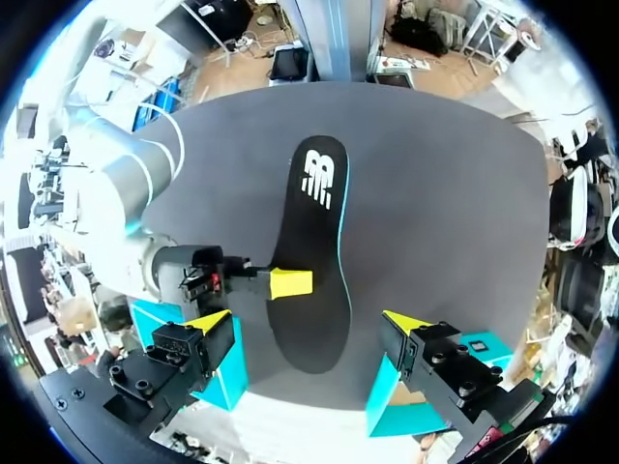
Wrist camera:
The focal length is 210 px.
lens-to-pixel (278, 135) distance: 453 mm
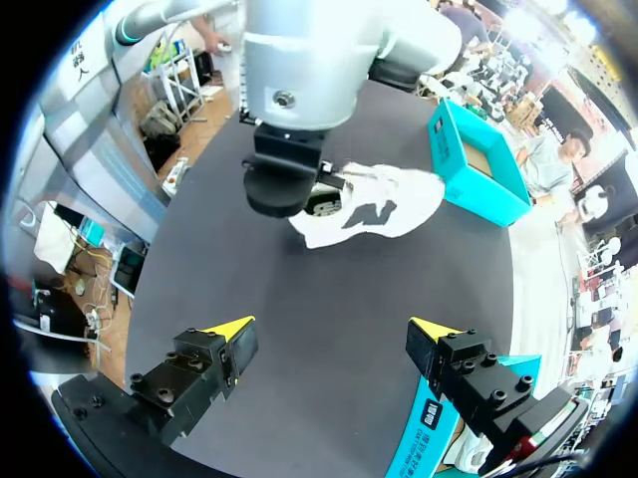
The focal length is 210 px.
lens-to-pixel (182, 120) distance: 1374 mm
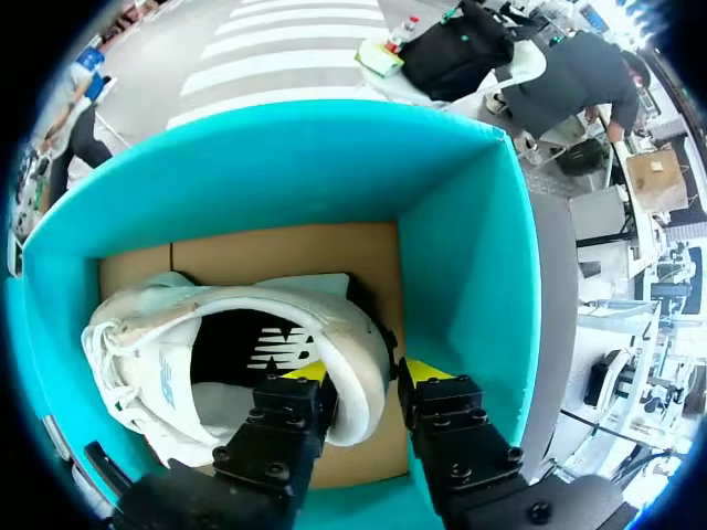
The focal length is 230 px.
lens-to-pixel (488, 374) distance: 89 mm
